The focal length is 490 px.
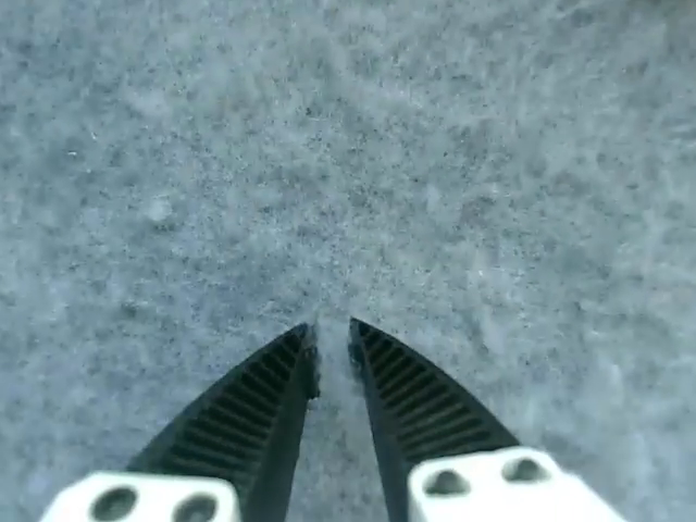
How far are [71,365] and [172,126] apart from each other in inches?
2.81

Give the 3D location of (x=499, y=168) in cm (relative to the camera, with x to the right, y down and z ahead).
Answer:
(4.1, -2.5, 13.0)

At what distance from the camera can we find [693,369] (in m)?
0.124

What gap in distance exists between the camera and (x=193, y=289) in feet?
0.439

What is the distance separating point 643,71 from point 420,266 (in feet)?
0.254

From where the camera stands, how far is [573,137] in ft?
0.424

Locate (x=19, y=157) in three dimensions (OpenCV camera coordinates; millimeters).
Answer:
(-92, -29, 139)

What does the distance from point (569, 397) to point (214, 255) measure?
100 mm

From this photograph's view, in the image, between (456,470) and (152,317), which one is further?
(152,317)

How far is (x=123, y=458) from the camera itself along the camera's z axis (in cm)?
13.3

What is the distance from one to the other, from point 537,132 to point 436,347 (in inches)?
2.46

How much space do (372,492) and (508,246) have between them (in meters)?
0.073

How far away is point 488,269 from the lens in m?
0.129

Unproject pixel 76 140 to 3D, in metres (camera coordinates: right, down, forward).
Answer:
(-0.075, -0.034, 0.138)

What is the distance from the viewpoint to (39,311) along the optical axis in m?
0.137

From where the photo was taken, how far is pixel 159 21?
138 mm

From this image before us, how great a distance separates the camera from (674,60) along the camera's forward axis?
12.8 centimetres

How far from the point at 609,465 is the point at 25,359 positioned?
0.517ft

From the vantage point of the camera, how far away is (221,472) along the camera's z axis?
80 millimetres

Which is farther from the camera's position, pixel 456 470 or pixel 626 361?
pixel 626 361
